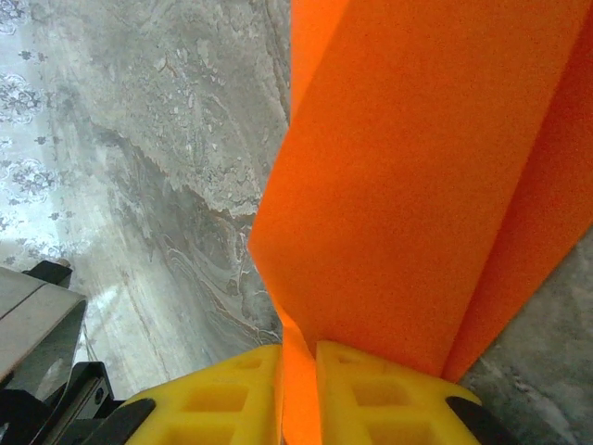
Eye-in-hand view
Input: Which is farther away in this picture, the spot at pixel (148,158) or the spot at pixel (297,239)?
Output: spot at pixel (148,158)
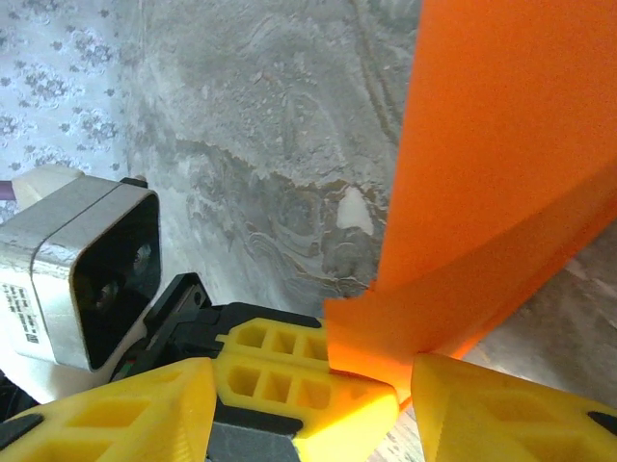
Input: Which is farther away in this picture, the spot at pixel (105,320) or the spot at pixel (164,384)?
Output: spot at pixel (105,320)
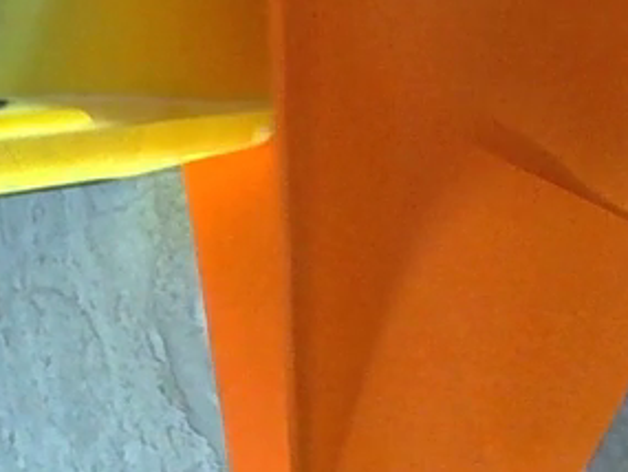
Input: Which is farther away in this picture, the spot at pixel (76,190) or the spot at pixel (377,131)?
Output: spot at pixel (76,190)
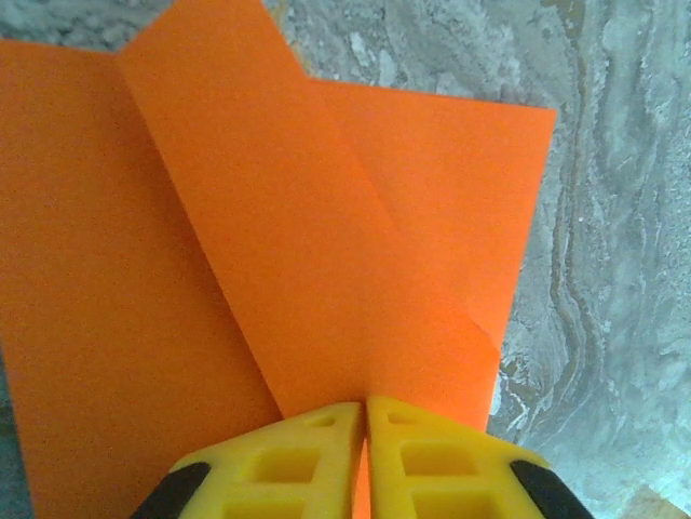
Input: Which is farther away in this picture, the spot at pixel (203,376) or the spot at pixel (547,202)?
Output: spot at pixel (547,202)
